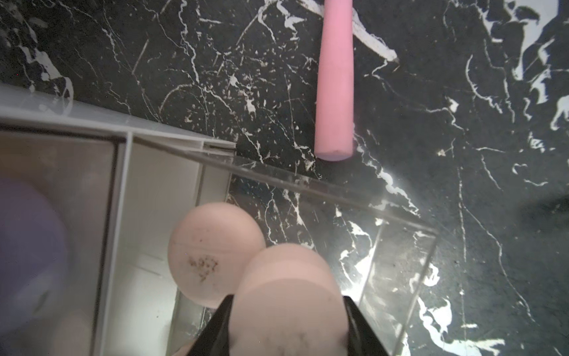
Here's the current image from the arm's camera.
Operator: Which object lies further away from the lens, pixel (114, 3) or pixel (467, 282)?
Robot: pixel (114, 3)
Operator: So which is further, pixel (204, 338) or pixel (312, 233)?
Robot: pixel (312, 233)
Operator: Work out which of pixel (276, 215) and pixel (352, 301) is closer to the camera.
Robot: pixel (352, 301)
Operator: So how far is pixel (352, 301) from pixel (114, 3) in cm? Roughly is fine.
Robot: 26
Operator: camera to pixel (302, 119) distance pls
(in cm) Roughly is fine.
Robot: 16
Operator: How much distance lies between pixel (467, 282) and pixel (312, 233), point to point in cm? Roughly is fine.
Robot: 12
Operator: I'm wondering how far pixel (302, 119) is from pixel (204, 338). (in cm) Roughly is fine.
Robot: 13
